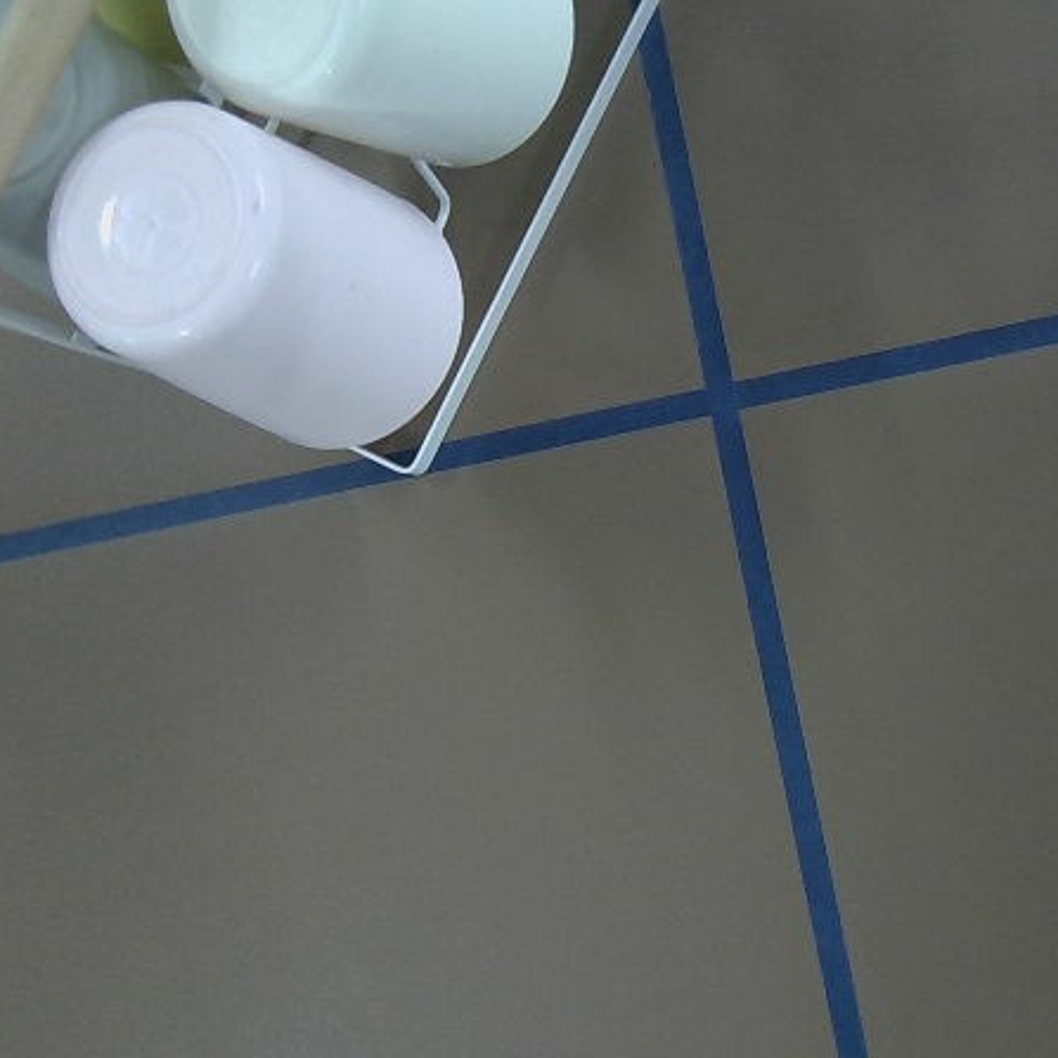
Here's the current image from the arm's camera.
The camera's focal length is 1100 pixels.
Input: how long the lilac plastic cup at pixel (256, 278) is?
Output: about 10.0 centimeters
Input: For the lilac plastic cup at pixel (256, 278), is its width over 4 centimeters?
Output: yes
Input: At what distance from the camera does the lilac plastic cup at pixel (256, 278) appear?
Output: about 23.6 centimeters
